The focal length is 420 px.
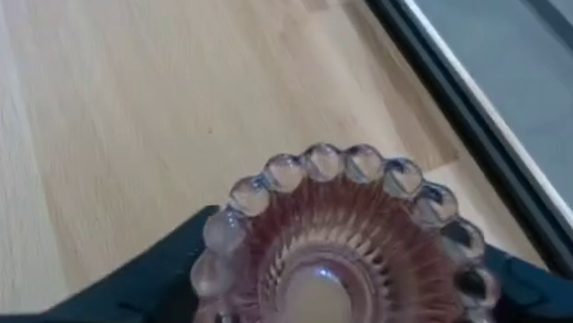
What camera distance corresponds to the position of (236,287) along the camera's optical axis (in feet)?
0.23

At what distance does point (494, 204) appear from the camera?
30.7 cm

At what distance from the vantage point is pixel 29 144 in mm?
156

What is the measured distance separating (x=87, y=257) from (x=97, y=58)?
8.4cm

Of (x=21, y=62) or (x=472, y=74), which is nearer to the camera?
(x=21, y=62)

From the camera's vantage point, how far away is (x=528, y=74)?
4.680 ft

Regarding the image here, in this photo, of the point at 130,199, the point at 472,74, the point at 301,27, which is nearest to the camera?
the point at 130,199

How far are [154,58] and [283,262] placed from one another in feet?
0.42

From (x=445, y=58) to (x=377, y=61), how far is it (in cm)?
5.5

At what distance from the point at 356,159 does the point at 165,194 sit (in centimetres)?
9.8

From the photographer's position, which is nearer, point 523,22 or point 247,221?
point 247,221

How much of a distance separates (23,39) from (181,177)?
0.10m

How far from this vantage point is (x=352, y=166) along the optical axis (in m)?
0.07

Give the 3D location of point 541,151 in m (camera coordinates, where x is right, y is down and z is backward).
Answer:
(0.785, -0.029, -1.299)

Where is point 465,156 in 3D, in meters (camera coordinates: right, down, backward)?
(0.137, -0.003, -0.323)

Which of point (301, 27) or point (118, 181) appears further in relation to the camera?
point (301, 27)

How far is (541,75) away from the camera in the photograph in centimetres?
142.4

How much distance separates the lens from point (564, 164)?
4.194 feet

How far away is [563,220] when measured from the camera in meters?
0.29

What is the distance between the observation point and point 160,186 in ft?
0.49

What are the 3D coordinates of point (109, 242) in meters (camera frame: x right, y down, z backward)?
(-0.061, 0.028, -0.142)

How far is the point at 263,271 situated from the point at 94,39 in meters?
0.15

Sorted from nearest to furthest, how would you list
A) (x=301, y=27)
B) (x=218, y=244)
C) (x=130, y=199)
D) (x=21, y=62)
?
(x=218, y=244)
(x=130, y=199)
(x=21, y=62)
(x=301, y=27)
